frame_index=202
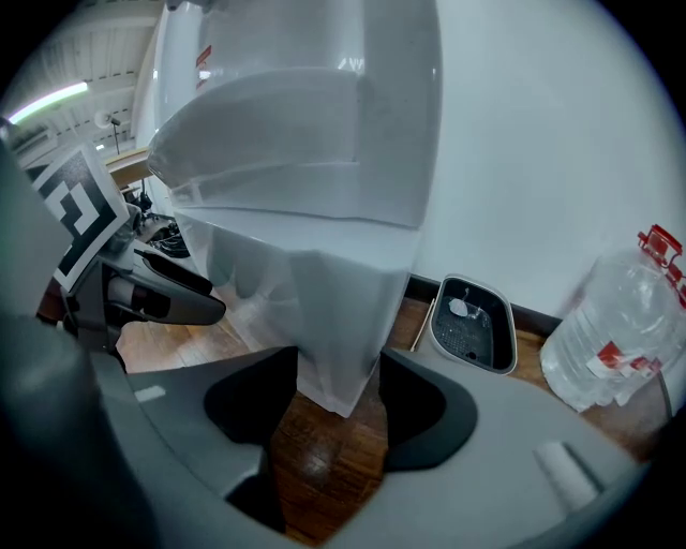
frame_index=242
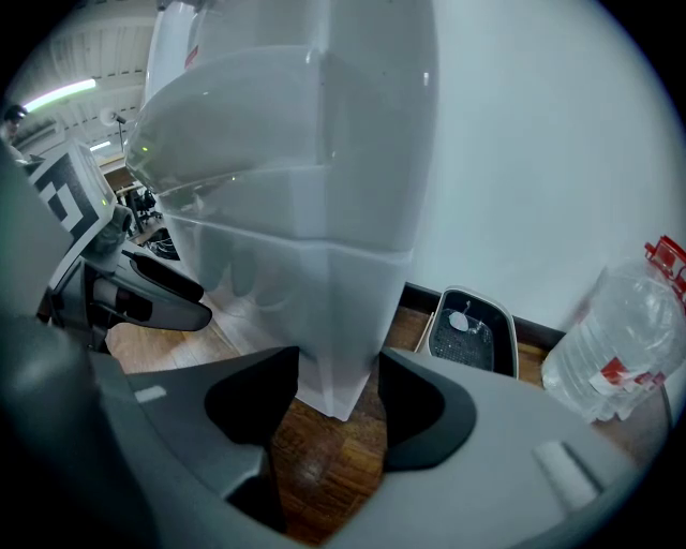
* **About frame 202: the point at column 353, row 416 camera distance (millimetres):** 266
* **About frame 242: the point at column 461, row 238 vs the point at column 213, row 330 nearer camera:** point at column 461, row 238
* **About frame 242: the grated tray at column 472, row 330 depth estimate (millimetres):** 290
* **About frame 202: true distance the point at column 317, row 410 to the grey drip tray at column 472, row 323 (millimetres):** 385
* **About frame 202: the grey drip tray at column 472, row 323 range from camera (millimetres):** 298
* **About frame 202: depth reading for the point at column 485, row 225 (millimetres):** 309
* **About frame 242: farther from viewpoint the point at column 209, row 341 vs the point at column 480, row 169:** point at column 209, row 341
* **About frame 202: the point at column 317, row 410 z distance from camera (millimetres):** 276
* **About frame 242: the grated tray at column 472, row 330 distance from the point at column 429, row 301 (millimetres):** 162
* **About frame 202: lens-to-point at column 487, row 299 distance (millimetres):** 308
